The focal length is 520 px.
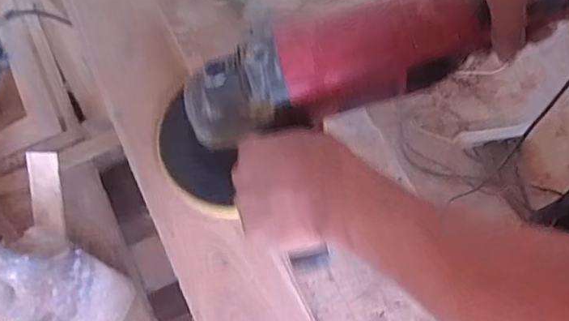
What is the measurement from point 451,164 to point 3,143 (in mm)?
1139

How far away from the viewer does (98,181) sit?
756 millimetres

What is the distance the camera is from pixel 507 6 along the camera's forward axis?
1.424ft

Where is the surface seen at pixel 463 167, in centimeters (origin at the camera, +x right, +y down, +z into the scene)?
(52.6, 2.0, 147.2)

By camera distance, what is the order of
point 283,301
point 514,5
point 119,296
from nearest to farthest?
point 514,5 < point 283,301 < point 119,296

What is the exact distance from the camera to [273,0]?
175.1 cm

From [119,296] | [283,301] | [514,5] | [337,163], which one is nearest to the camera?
[337,163]

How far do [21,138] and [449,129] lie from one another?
1.14 m

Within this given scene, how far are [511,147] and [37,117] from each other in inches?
46.14

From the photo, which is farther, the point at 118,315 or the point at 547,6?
the point at 118,315

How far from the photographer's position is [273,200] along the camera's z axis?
382 mm

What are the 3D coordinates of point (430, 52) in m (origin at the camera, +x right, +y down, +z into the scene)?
(0.123, -0.090, 0.432)

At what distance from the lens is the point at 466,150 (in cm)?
142.1

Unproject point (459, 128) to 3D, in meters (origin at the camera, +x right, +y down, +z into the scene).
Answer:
(0.523, -0.095, 1.505)

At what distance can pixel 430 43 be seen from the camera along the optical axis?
1.409 feet

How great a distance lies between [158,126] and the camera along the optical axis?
21.93 inches

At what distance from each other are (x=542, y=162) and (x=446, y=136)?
0.28m

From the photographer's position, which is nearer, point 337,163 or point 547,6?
point 337,163

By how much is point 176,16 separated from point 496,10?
1398mm

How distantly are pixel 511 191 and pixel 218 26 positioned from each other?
3.351 feet

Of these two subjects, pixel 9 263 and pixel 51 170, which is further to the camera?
pixel 51 170

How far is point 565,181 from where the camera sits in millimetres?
1387

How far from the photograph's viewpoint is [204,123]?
469 millimetres
